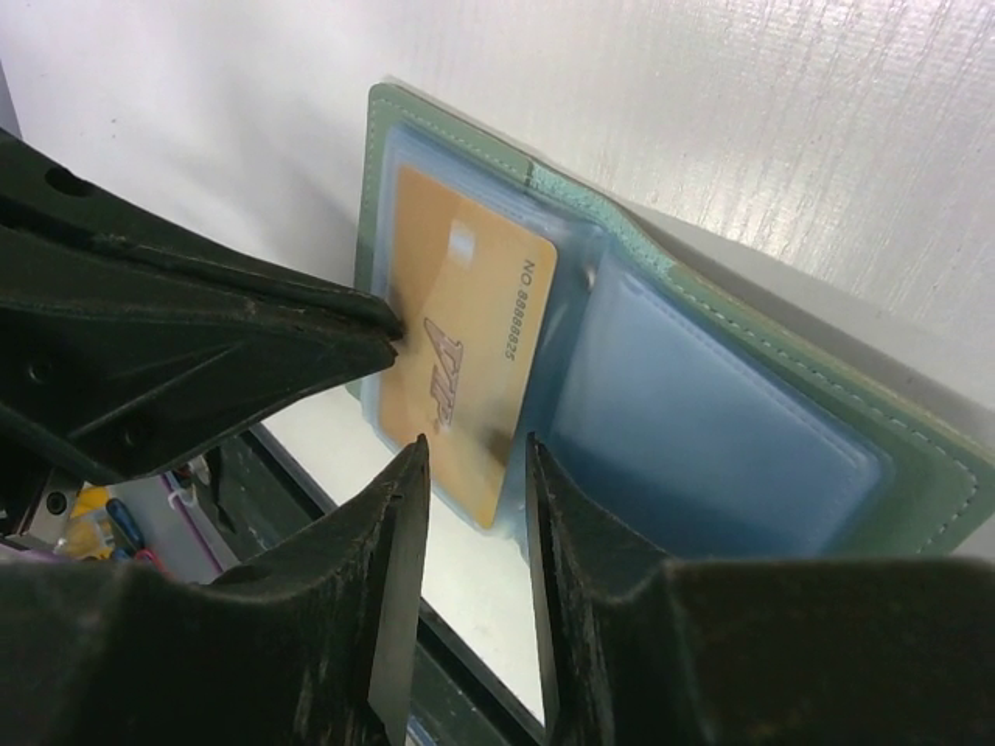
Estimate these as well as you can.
Is the gripper more to the left than the card holder at pixel (740, 443) is?
=> yes
Along the tool's pointing axis, how far past the tip is the gold card at pixel (471, 275)? A rough figure will do. Reply in plain English.
=> 3 cm more.
